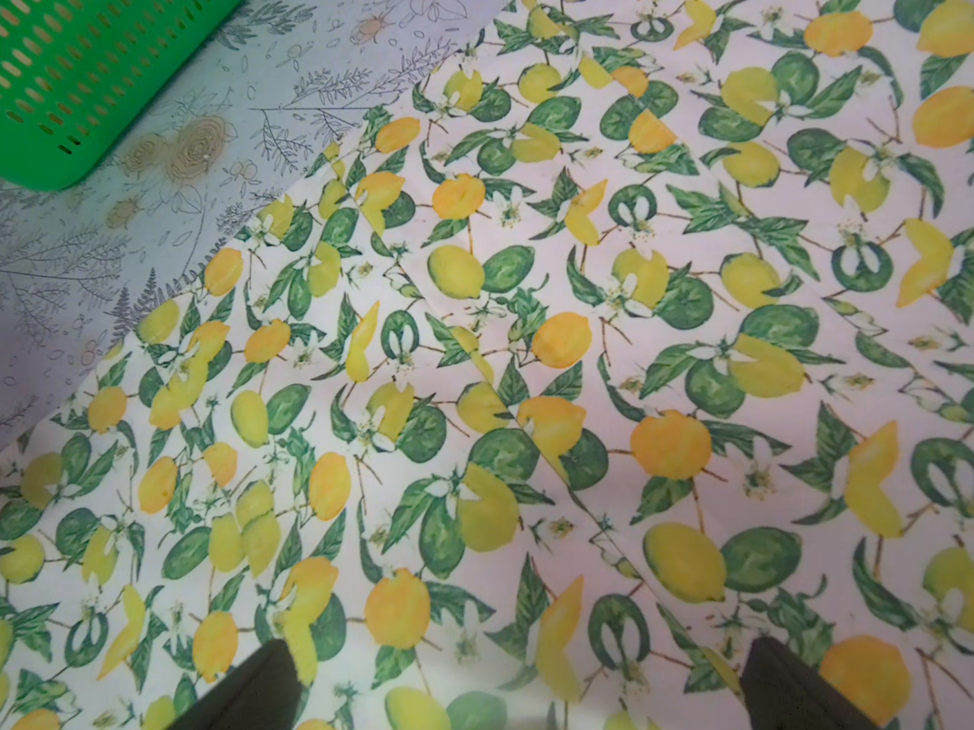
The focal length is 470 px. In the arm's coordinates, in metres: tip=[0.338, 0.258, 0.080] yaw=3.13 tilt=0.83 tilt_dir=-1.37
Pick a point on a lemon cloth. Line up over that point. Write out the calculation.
Lemon cloth: at (701, 343)
Spot straight below the gripper: (569, 635)
Offset right in the image ~ 0.053 m
Offset up in the image ~ 0.096 m
Image right, in the arm's axes = (cos(yaw), sin(yaw)) = (cos(3.13), sin(3.13)) = (-1.000, 0.012)
Image up, in the arm's axes = (-sin(yaw), cos(yaw)) = (-0.012, -1.000)
Move = offset right * image right + offset up * image up = 0.053 * (-1.000, 0.012) + 0.096 * (-0.012, -1.000) = (-0.054, -0.095) m
Target = tip + move = (0.338, 0.258) + (-0.054, -0.095) = (0.284, 0.163) m
Length of the move = sqrt((-0.054)**2 + (-0.095)**2) = 0.109 m
Lined up already (within 0.02 m)? 0.109 >= 0.02, so no
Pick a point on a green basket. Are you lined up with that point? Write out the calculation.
Green basket: at (15, 84)
Spot straight below the gripper: (569, 635)
Offset right in the image ~ -0.268 m
Offset up in the image ~ 0.235 m
Image right, in the arm's axes = (cos(yaw), sin(yaw)) = (cos(3.13), sin(3.13)) = (-1.000, 0.012)
Image up, in the arm's axes = (-sin(yaw), cos(yaw)) = (-0.012, -1.000)
Move = offset right * image right + offset up * image up = -0.268 * (-1.000, 0.012) + 0.235 * (-0.012, -1.000) = (0.265, -0.238) m
Target = tip + move = (0.338, 0.258) + (0.265, -0.238) = (0.603, 0.020) m
Length of the move = sqrt(0.265**2 + (-0.238)**2) = 0.356 m
Lined up (within 0.02 m)? 0.356 >= 0.02, so no
